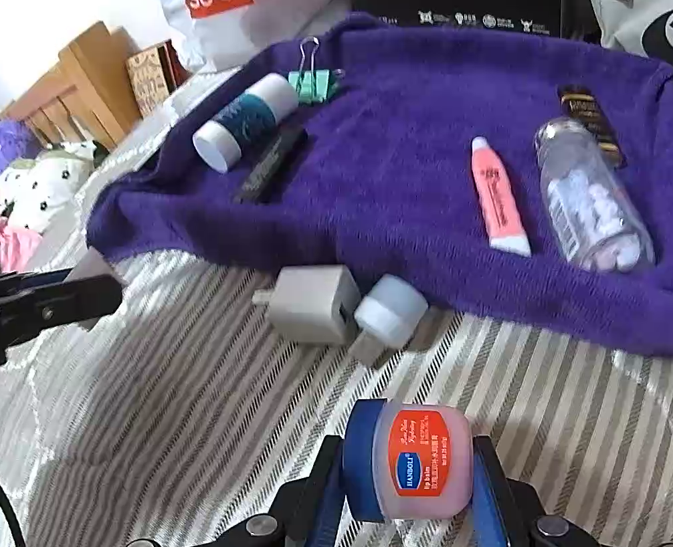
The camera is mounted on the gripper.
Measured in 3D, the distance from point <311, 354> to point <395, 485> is 8.4 centimetres.
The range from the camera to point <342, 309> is 15.8 centimetres.
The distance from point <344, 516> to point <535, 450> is 7.2 centimetres.
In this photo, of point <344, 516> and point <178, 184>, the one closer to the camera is point <344, 516>.
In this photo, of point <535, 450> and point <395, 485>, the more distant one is point <535, 450>.
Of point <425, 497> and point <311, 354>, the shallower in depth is point <425, 497>.
